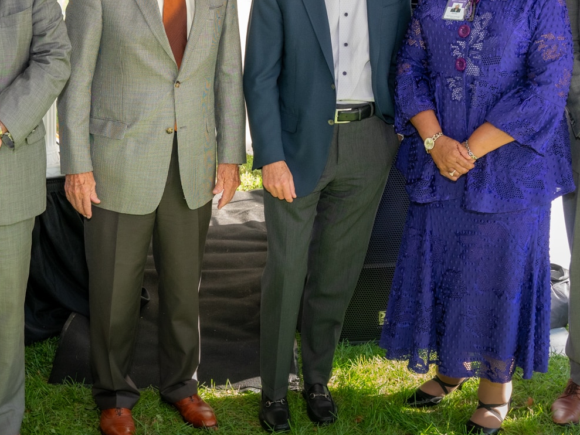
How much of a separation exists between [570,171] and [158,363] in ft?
5.95

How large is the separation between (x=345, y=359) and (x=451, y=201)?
1178 millimetres

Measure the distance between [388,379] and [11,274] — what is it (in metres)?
1.76

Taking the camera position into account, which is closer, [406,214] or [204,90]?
[204,90]

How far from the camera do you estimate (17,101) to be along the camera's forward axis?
8.86ft

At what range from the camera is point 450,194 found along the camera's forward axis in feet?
10.6

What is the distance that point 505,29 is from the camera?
3.01 metres

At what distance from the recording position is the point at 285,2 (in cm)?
310

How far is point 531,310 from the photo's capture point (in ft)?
10.9

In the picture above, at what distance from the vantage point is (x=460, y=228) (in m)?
3.25

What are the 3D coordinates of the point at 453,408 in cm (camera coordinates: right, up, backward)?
(65, -76, -368)

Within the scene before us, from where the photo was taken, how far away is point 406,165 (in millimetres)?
3333

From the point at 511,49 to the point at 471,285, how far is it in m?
0.85

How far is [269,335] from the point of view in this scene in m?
3.44

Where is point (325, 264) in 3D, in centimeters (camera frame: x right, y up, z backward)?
(13, -18, -345)

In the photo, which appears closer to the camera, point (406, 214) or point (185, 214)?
point (185, 214)

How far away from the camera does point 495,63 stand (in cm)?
306

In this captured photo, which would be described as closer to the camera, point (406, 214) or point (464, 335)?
point (464, 335)

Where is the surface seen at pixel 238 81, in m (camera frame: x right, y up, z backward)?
(-0.19, 0.49, -3.18)

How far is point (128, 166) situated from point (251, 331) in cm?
155

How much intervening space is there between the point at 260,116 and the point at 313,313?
33.5 inches
